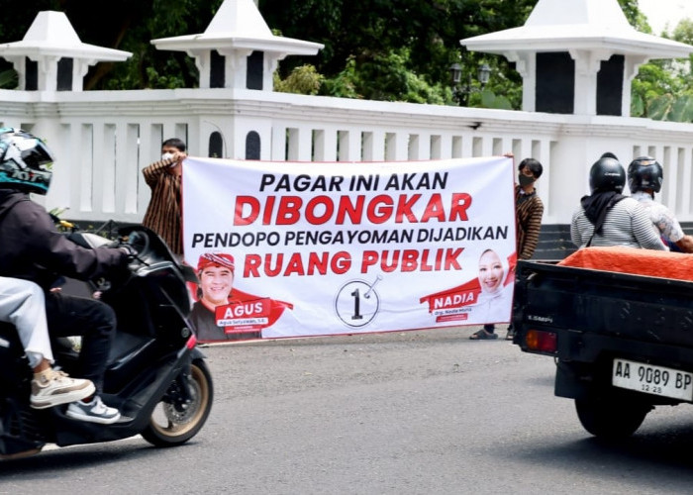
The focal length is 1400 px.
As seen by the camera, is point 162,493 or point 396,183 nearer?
point 162,493

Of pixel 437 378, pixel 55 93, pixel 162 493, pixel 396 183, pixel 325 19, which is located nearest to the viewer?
pixel 162 493

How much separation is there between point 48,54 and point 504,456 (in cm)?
895

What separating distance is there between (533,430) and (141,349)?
2.46 meters

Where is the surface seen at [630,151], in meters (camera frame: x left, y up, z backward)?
(-3.32, 1.12, -16.41)

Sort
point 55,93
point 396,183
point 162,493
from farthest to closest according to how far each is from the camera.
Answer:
point 55,93
point 396,183
point 162,493

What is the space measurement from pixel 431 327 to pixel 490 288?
726mm

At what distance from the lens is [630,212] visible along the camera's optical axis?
8828 millimetres

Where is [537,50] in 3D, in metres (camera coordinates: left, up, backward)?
(-2.18, 2.25, -16.05)

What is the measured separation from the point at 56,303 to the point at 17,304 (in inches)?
9.4

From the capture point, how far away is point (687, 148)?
17.9 m

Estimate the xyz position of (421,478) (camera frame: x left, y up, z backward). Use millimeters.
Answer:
(-366, -1131, -6855)

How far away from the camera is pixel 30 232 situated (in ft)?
21.4

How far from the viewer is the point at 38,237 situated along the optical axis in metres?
6.51

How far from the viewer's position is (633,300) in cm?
709

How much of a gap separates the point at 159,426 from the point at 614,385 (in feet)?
7.89

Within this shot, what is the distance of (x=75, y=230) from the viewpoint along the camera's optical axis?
8.66 m

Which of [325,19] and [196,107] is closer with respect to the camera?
[196,107]

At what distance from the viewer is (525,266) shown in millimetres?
7699

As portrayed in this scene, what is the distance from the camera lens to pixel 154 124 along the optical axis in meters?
13.4

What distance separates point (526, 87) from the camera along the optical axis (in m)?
16.3

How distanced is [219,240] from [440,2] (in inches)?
745

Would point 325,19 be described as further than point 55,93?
Yes
